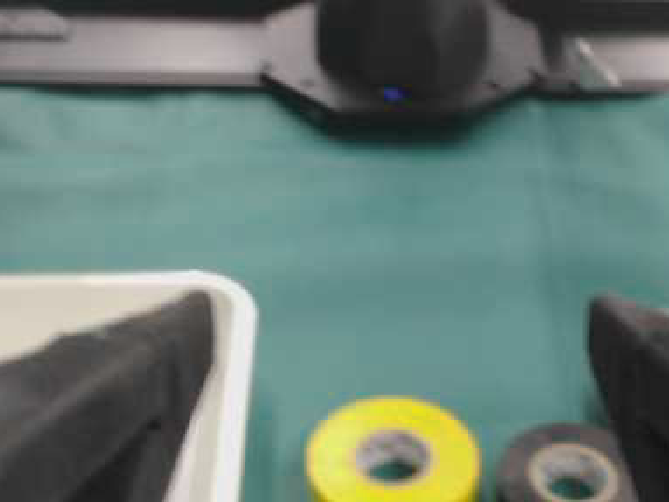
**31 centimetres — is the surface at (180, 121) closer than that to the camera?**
no

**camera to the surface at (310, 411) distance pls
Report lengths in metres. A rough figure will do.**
0.54 metres, roughly.

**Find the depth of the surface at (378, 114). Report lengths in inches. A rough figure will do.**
Around 29 inches.

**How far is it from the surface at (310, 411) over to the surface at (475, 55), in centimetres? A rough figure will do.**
They're about 34 centimetres apart.

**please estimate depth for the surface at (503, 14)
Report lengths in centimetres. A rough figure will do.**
The camera is 85 centimetres from the surface at (503, 14).

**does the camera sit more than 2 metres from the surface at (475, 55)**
no

